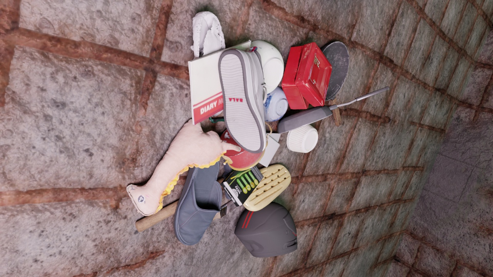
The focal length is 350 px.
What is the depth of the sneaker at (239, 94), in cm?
85.5
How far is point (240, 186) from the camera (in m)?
1.008
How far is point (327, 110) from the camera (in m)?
1.069
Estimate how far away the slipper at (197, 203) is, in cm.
93.0
